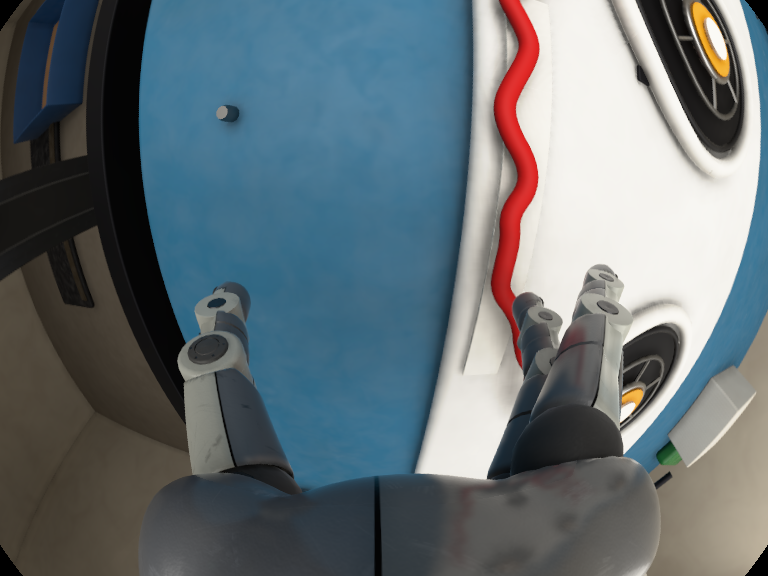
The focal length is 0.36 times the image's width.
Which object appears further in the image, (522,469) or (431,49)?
(431,49)

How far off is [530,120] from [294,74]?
7.56 inches

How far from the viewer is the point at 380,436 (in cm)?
38.6

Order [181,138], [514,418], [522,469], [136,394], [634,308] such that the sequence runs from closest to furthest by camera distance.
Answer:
[522,469] < [514,418] < [181,138] < [634,308] < [136,394]

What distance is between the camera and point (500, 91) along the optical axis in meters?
0.142

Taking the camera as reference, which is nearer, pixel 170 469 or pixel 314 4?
pixel 314 4

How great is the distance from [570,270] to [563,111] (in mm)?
146

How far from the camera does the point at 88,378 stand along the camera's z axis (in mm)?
1600

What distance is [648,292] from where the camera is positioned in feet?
0.775

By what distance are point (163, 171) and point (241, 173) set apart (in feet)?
0.330

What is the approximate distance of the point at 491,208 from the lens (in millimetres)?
202

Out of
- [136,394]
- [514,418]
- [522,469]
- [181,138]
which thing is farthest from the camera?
[136,394]

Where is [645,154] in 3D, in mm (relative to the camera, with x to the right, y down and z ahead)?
(259, -132, 165)

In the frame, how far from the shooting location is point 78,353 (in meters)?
1.434

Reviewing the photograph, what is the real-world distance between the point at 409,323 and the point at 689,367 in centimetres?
65.6

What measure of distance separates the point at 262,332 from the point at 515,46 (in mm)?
366

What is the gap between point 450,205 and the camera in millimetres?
231

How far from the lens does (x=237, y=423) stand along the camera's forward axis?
6.6 centimetres

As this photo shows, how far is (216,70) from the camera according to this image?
166mm

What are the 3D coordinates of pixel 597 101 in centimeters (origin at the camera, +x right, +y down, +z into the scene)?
(18.4, -16.1, 15.1)

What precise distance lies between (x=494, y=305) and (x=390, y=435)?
10.75 inches

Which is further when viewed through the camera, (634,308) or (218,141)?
(634,308)

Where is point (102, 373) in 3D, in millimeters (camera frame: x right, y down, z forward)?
(-2561, 778, 1513)
